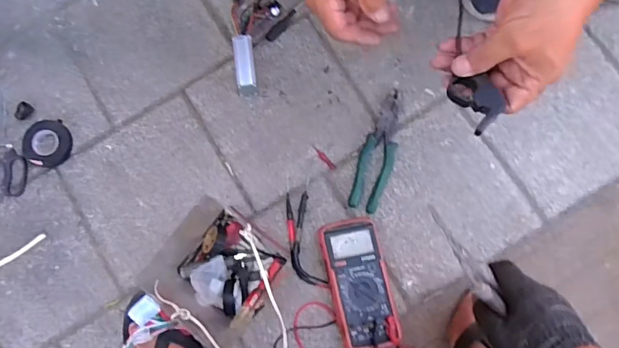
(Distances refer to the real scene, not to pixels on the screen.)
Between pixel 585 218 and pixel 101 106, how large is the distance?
2.618ft

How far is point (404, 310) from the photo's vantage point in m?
0.74

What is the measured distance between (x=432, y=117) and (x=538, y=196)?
0.20 m

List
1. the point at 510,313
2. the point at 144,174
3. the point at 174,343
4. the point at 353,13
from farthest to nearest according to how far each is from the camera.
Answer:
the point at 144,174
the point at 174,343
the point at 510,313
the point at 353,13

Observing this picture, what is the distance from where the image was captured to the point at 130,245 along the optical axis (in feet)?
2.40

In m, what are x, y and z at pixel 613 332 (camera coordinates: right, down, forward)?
(0.447, 0.233, 0.760)

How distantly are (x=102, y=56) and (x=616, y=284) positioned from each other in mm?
900

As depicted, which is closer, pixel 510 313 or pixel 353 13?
pixel 353 13

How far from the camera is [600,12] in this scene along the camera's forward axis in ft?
2.68

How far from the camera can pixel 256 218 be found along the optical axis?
0.75 meters

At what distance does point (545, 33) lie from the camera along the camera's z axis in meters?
0.40

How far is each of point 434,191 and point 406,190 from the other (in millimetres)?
45

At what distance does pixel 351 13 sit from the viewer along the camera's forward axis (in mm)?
459

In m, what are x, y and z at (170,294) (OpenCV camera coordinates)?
(-0.211, 0.182, 0.697)

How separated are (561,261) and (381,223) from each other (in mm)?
275

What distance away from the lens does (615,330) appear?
0.76 meters

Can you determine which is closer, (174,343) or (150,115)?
(174,343)

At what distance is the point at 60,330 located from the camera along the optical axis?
27.93 inches

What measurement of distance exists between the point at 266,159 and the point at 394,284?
11.02 inches

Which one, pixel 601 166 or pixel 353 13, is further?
pixel 601 166

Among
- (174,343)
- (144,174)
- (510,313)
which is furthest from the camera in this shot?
(144,174)

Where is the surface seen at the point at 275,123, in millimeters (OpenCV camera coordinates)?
(-58, -85, 773)

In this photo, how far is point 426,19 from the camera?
80.0cm
